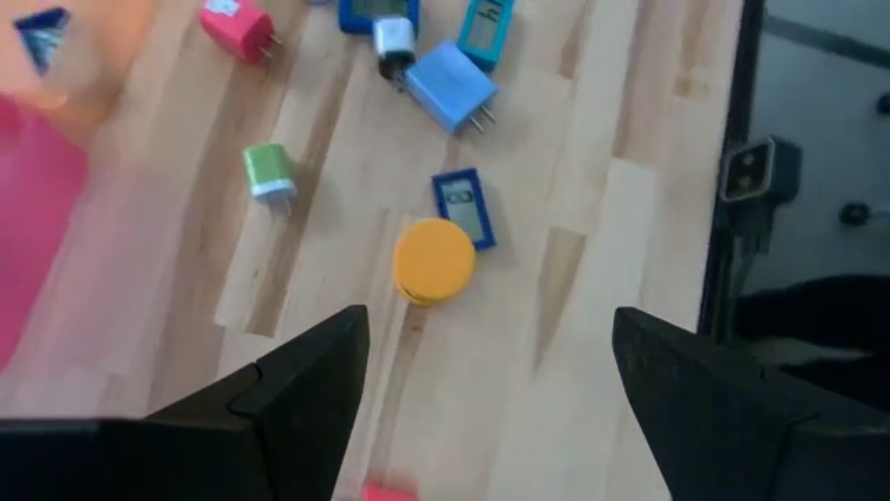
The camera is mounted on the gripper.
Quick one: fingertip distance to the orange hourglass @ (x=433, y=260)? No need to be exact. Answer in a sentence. The Euclidean distance from the gripper fingertips to the orange hourglass @ (x=433, y=260) is 14 cm.
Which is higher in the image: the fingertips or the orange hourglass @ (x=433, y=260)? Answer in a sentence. The orange hourglass @ (x=433, y=260) is higher in the image.
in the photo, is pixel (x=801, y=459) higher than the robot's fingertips No.
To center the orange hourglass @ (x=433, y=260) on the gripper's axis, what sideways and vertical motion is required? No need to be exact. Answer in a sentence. The sideways and vertical offset from the gripper's axis to the orange hourglass @ (x=433, y=260) is 2 cm left and 3 cm down.
